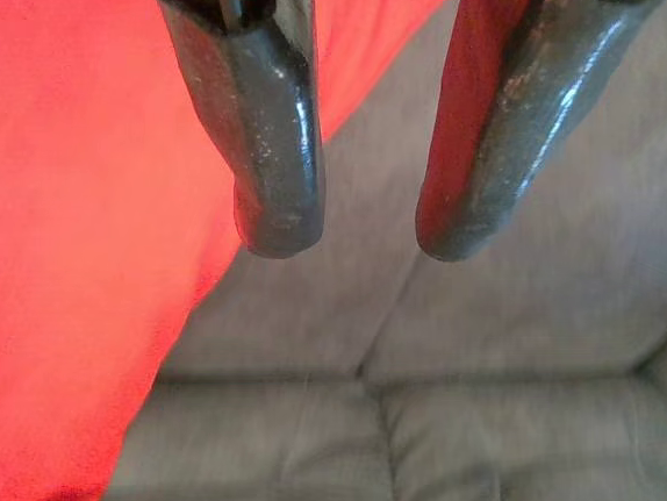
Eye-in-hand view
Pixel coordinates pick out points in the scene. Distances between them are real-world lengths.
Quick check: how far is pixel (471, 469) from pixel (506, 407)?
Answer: roughly 10.0 cm
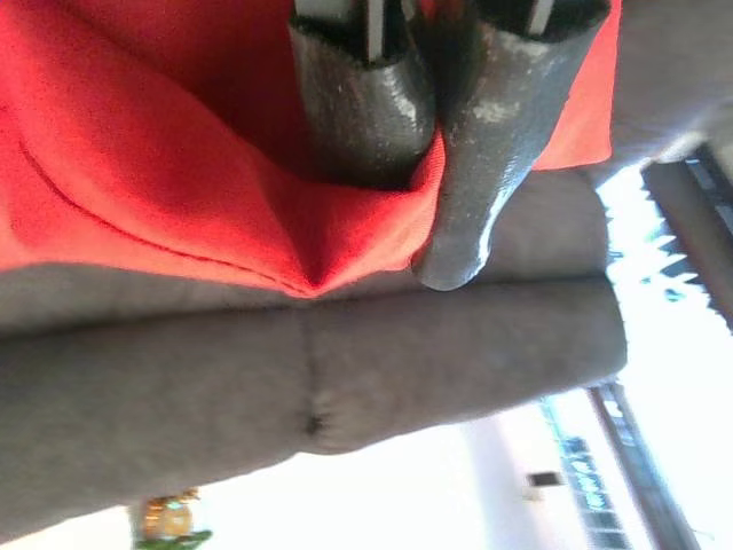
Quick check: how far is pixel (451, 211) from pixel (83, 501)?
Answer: roughly 60.9 cm
